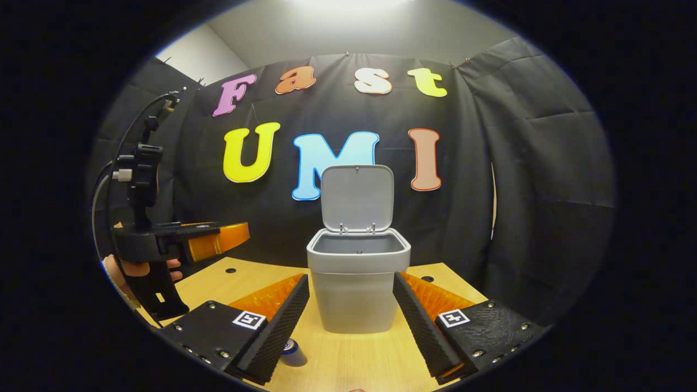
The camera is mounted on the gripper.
Tell which is farther away: point (236,109) or the grey desktop bin located at (357,284). Answer in a sentence. As for point (236,109) and the grey desktop bin located at (357,284), the farther away is point (236,109).
Point (233,279) and point (205,153): which of them is farther from the lens? Answer in a sentence. Out of point (233,279) and point (205,153), the one further from the camera is point (205,153).
Seen from the camera, which is farther off, point (219,162) or point (341,235)? Answer in a sentence. Of point (219,162) and point (341,235), the more distant from the viewpoint is point (219,162).
